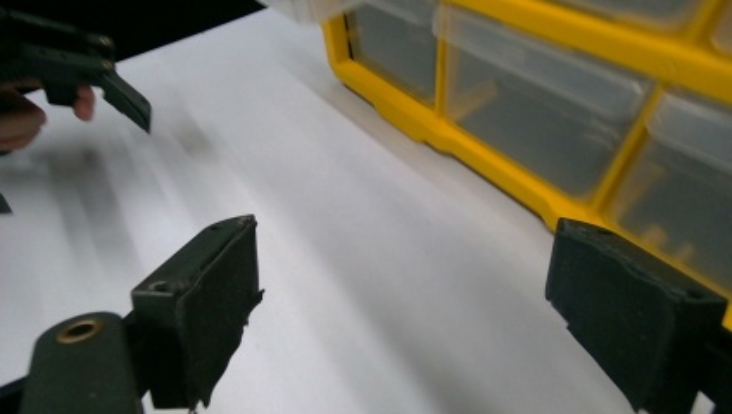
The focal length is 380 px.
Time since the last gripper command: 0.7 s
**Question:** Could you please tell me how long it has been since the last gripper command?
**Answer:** It has been 0.7 s since the last gripper command.

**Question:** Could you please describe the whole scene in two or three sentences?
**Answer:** Two dark gripper jaws stand open over a white surface. A yellow-framed unit with clear drawers is at the upper right. At the upper left, a person's fingers can be seen by another dark, jaw-like device.

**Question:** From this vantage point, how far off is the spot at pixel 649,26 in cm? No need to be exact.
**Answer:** 15 centimeters.

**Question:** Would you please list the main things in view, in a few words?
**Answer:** Yellow-framed drawer unit, dark grippers, hand, white surface

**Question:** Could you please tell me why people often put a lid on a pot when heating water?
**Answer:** A lid keeps heat and steam in, so the water boils sooner.

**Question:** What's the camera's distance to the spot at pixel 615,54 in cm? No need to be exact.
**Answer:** 16 centimeters.

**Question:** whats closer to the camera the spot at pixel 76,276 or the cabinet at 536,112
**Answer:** The cabinet at 536,112.

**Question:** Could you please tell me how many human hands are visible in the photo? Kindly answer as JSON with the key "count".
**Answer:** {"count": 1}

